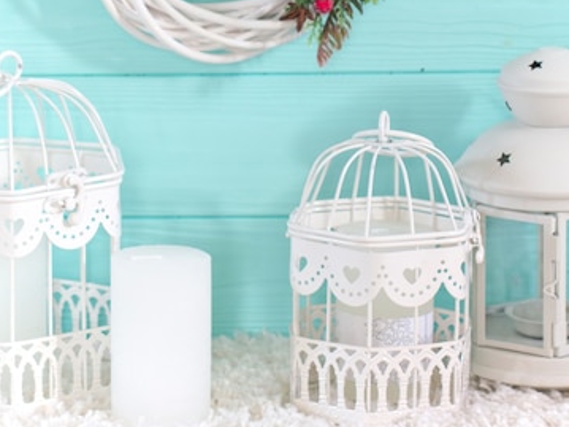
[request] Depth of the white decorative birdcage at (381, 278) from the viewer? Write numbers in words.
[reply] one thousand one hundred twenty-six millimetres
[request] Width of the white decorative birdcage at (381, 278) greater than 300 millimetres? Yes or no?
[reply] no
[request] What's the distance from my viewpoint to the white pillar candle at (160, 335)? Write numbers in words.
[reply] one thousand one hundred thirty-five millimetres
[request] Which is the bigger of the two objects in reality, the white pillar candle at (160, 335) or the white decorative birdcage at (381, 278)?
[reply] the white decorative birdcage
